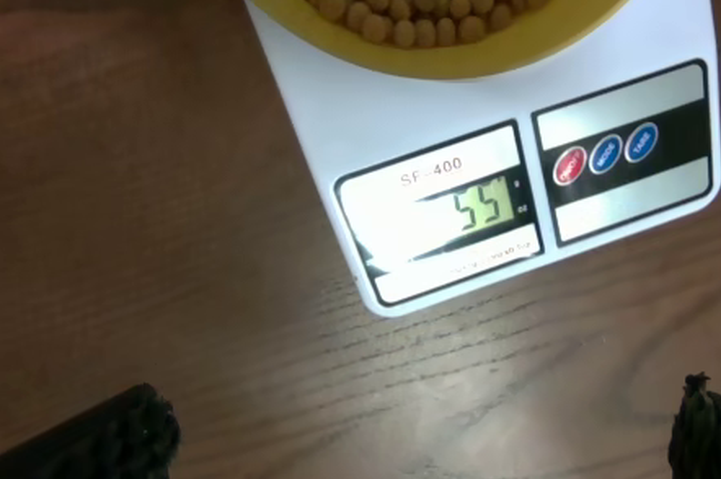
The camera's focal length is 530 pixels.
<question>Left or right of the gripper: the scale at pixel x=486, y=175?</question>
<answer>right</answer>
<question>What's the along-axis gap between the gripper tips and the scale at pixel x=486, y=175?</question>
<answer>4.4 inches</answer>
<question>Determine the vertical component, in the gripper camera image, of the scale at pixel x=486, y=175's offset from the gripper's pointing line.</question>
<answer>up 0.3 inches</answer>
